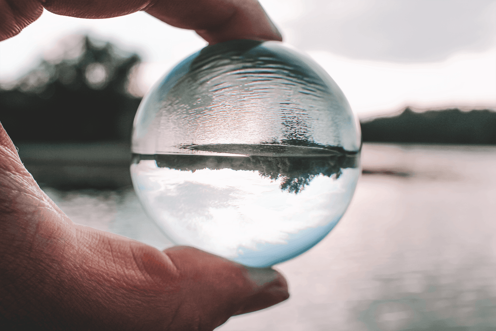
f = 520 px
A gripper closing on the crystal sphere needs an opening of about 8.0cm.
